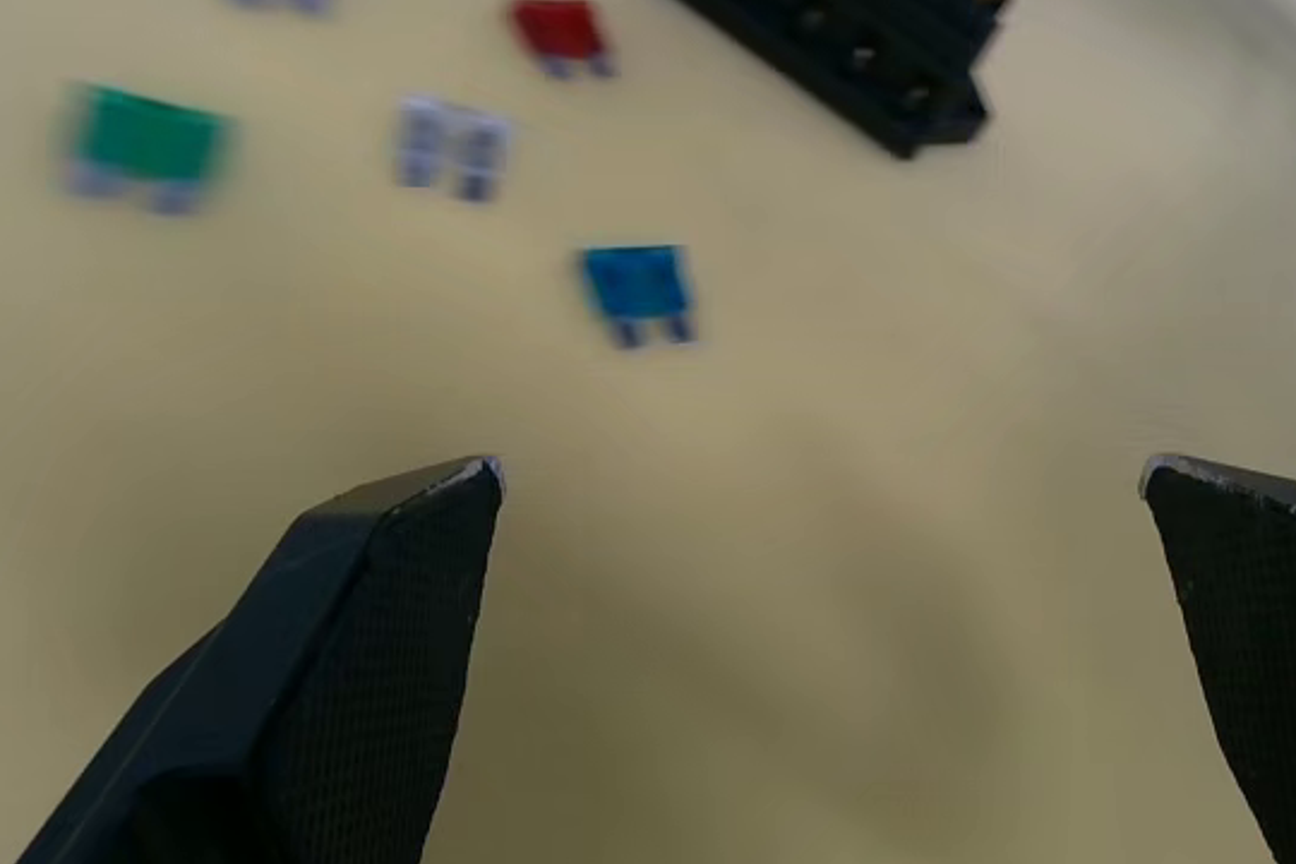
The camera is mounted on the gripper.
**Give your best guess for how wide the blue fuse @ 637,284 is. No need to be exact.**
2 centimetres

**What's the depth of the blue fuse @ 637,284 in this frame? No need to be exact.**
17 centimetres from the camera.

